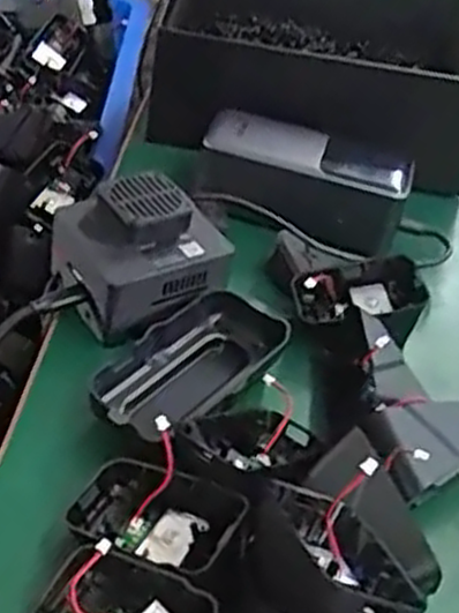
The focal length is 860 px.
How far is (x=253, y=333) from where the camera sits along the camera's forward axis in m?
0.457

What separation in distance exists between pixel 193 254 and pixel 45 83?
0.388 m

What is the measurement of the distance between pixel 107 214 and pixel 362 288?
0.497ft

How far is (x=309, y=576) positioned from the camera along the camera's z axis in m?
0.292

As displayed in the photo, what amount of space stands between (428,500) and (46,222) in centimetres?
29.3

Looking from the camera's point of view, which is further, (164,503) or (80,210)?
(80,210)

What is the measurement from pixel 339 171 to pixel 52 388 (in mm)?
225

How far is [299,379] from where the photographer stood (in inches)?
17.99

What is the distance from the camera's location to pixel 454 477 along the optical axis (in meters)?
0.406

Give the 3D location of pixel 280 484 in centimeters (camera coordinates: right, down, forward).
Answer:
(2.0, 6.9, 33.9)

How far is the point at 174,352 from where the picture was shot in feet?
1.467

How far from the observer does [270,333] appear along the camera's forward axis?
453 mm

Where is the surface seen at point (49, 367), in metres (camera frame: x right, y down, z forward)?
(-0.093, 0.031, 0.437)

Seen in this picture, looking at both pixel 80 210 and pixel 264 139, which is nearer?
pixel 80 210

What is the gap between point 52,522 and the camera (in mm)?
373

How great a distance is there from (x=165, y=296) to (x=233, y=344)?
46 millimetres

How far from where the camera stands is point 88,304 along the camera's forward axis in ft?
1.482

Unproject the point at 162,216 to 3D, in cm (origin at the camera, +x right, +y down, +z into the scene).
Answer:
(-3.5, -4.7, 44.7)

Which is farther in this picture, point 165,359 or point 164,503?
point 165,359

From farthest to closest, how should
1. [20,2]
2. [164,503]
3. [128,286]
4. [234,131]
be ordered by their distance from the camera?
1. [20,2]
2. [234,131]
3. [128,286]
4. [164,503]

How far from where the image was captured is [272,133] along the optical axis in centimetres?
55.2

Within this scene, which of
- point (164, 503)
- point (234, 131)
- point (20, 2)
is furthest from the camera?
point (20, 2)

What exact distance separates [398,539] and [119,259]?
0.190 meters
